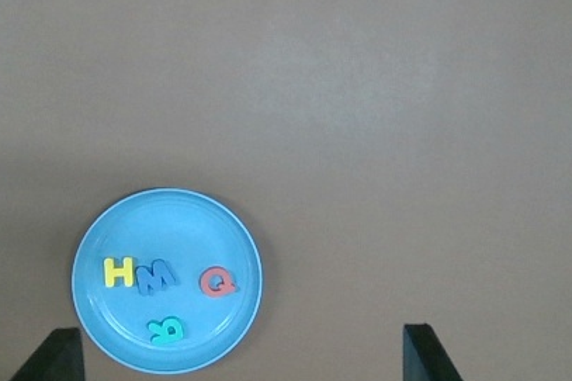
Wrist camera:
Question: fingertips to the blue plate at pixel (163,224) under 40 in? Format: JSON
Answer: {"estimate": true}

